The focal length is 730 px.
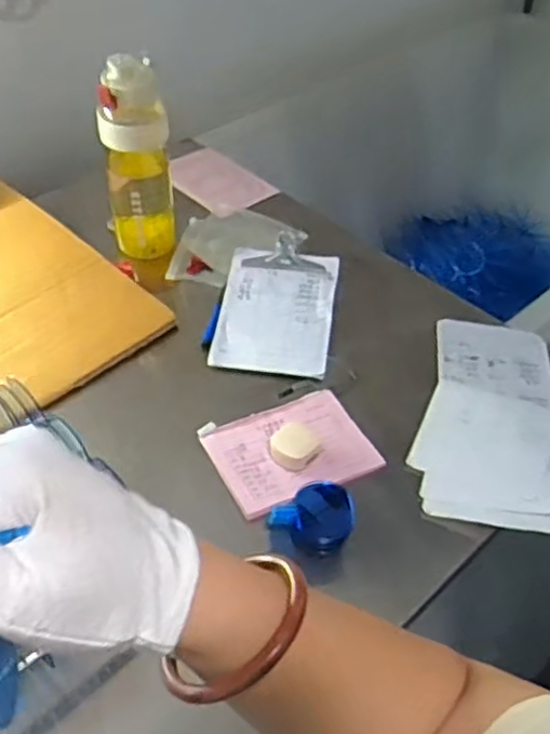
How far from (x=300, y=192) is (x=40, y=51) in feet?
2.209

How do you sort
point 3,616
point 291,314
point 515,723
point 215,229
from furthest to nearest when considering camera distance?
1. point 215,229
2. point 291,314
3. point 515,723
4. point 3,616

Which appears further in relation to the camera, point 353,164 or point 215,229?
point 353,164

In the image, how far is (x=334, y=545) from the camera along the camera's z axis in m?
0.732

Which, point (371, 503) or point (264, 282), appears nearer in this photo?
point (371, 503)

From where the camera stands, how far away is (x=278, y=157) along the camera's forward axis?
5.924 ft

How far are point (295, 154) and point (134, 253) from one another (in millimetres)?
855

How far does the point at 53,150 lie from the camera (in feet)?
4.679

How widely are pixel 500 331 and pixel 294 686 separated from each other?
748 mm

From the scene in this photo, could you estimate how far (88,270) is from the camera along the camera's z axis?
989mm

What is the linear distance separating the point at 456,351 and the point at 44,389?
1.713ft

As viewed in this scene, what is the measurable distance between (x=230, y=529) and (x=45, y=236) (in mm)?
541

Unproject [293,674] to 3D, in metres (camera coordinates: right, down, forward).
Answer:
(0.008, 0.138, 0.314)

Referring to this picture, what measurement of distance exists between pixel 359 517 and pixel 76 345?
0.407 meters

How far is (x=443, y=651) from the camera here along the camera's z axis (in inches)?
14.94

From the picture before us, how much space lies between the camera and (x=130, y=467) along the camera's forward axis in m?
0.838

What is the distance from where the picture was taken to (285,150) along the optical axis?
70.96 inches

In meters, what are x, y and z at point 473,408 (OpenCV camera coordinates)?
(0.227, 0.048, 0.828)

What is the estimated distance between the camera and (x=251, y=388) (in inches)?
35.73

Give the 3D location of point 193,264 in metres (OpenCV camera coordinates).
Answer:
(-0.115, -0.144, 1.066)

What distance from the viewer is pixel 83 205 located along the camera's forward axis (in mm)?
1501

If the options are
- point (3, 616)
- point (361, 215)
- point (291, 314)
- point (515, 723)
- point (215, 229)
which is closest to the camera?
point (3, 616)

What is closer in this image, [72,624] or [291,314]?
[72,624]
